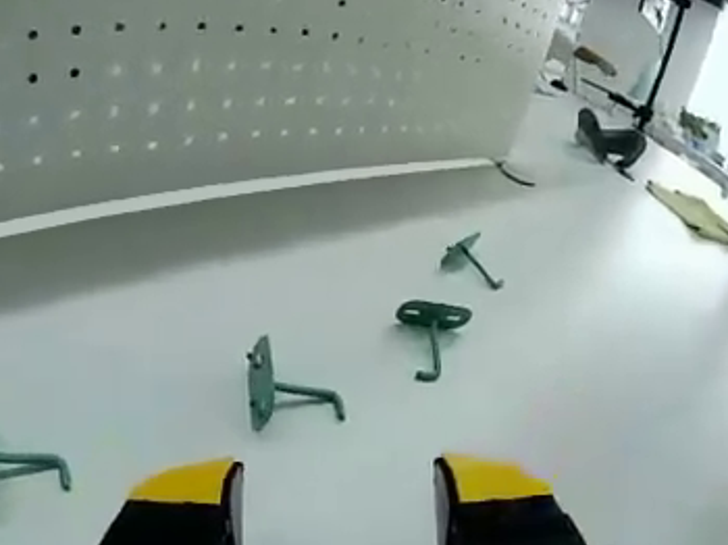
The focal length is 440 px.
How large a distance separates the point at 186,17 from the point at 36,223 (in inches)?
6.38

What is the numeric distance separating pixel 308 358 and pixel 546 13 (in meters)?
0.464

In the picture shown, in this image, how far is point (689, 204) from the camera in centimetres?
73.8

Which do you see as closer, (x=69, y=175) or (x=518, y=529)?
(x=518, y=529)

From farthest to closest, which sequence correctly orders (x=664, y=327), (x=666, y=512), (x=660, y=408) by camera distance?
(x=664, y=327), (x=660, y=408), (x=666, y=512)

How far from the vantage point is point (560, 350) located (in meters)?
0.274

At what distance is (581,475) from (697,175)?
1.666 metres

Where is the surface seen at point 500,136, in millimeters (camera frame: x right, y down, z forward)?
(172, -168, 513)

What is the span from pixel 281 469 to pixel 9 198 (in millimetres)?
226

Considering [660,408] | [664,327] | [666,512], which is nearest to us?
[666,512]

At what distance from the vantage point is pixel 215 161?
29.2cm

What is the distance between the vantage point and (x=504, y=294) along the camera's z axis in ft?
1.014

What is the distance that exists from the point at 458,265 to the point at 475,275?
0.049 feet

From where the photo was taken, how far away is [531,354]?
26.3cm

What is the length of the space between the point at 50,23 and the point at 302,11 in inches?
6.45

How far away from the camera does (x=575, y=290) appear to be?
342 millimetres

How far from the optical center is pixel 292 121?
31.3 centimetres

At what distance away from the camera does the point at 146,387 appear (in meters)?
0.175

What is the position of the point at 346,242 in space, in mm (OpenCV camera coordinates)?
(-12, -21, 308)

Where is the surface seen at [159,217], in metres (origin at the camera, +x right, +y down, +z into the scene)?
(-0.139, -0.037, 0.274)

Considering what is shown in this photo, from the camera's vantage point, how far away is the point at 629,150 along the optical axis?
779 millimetres

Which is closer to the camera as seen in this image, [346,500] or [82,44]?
[346,500]

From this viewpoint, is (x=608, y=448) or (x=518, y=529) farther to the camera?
(x=608, y=448)
